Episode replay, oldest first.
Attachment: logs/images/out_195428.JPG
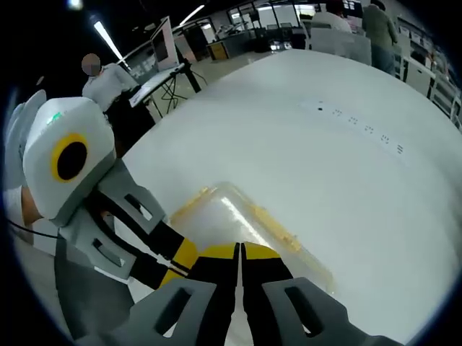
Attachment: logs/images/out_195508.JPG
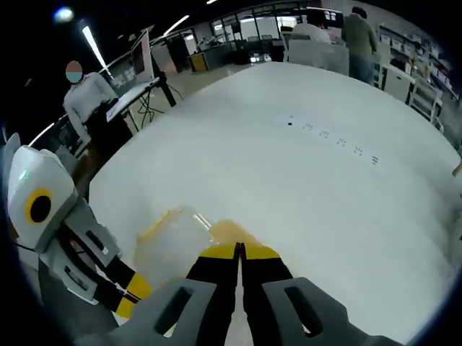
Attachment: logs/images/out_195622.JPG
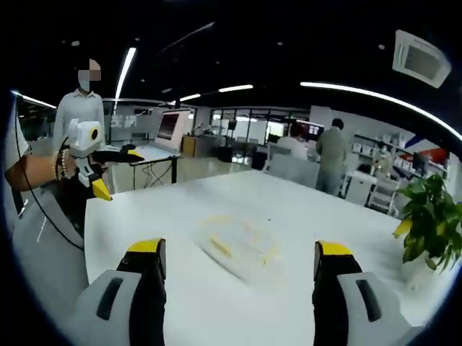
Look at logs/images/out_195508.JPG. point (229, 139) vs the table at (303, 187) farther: point (229, 139)
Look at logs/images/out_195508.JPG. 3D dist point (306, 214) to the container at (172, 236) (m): 0.22
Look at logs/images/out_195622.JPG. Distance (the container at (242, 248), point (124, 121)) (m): 5.84
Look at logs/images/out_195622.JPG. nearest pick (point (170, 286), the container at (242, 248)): point (170, 286)
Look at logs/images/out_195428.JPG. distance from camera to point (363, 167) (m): 0.19
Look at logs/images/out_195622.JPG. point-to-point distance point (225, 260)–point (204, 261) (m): 0.05
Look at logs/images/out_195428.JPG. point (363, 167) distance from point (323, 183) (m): 0.09
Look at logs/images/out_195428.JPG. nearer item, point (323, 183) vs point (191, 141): point (323, 183)
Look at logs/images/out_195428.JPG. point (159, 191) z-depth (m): 0.31
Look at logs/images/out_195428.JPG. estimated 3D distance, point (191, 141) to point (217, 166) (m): 0.13
